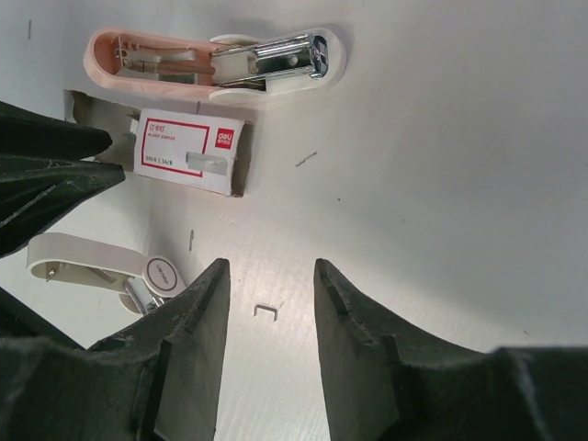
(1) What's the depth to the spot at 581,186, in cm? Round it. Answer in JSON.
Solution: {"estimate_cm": 15}
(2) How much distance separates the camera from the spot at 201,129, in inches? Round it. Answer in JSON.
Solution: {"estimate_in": 8}
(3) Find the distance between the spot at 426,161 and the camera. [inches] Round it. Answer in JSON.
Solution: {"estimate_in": 7}
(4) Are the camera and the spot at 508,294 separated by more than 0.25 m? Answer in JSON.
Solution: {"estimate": false}
